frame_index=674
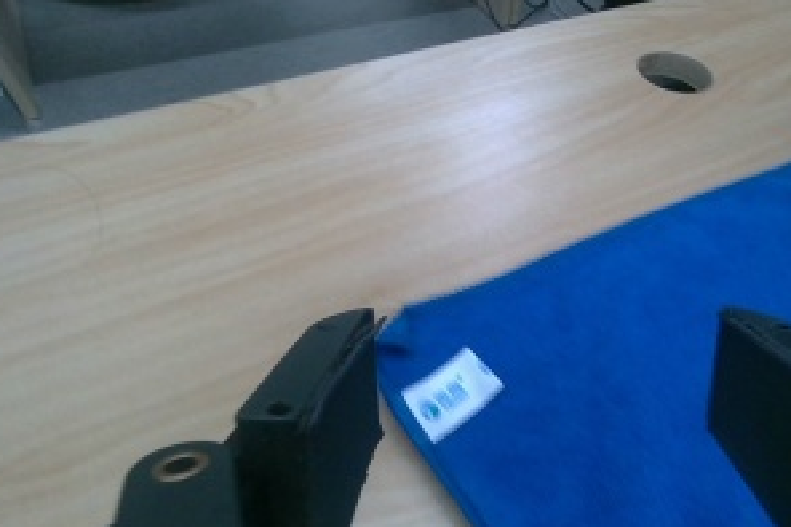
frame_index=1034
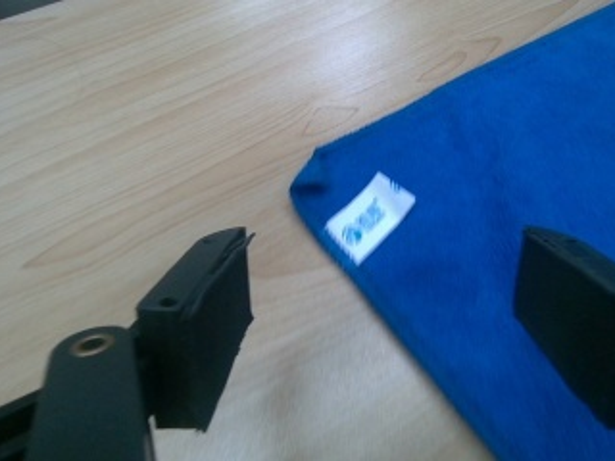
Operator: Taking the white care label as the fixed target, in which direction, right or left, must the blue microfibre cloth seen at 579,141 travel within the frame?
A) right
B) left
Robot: B
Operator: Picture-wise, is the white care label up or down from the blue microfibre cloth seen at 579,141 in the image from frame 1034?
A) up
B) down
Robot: B
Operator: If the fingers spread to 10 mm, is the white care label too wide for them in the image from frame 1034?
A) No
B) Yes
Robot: B
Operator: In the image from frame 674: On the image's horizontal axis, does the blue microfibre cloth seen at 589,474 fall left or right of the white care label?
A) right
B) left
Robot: A
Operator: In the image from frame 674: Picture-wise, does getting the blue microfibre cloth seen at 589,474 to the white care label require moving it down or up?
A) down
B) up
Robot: B
